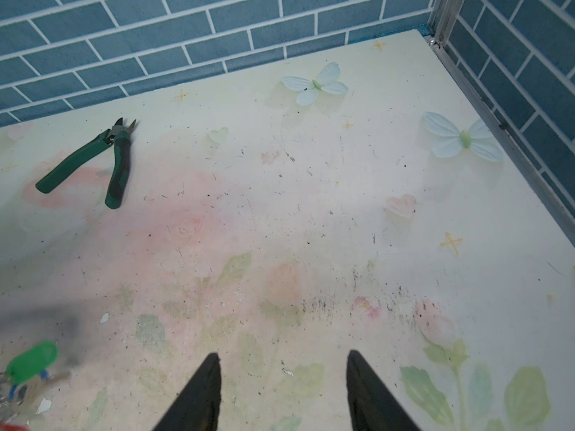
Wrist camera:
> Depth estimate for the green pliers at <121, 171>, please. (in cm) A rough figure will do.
Roughly 37 centimetres
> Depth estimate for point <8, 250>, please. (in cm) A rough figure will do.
Roughly 34 centimetres
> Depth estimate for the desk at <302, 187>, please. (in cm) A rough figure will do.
Roughly 34 centimetres
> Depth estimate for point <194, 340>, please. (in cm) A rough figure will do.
Roughly 26 centimetres
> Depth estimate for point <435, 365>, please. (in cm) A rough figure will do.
Roughly 23 centimetres
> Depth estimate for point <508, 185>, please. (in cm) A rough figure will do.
Roughly 31 centimetres
